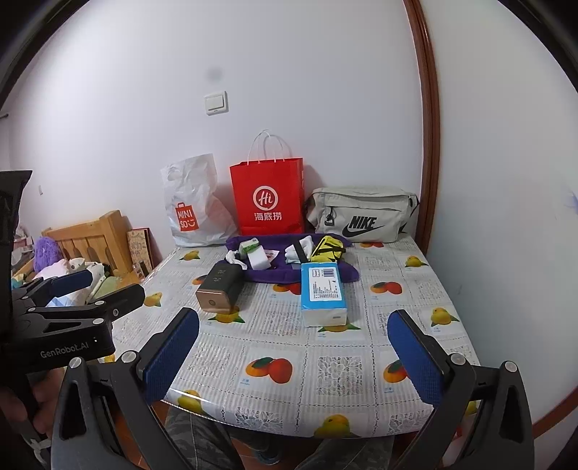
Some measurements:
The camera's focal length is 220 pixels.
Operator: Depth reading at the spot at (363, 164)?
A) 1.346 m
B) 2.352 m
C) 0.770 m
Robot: C
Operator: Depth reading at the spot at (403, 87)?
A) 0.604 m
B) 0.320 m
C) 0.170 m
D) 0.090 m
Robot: A
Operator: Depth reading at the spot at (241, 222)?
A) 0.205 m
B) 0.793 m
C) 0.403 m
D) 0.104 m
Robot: B
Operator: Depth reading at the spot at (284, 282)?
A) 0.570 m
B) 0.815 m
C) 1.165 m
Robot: A
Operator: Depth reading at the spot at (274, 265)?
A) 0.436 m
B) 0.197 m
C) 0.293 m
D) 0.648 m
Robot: D
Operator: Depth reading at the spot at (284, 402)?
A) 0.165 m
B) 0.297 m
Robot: B
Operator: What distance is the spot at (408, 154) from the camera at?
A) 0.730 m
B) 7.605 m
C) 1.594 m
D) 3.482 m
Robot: A
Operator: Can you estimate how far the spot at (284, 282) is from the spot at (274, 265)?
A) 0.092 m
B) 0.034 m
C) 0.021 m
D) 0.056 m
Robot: A
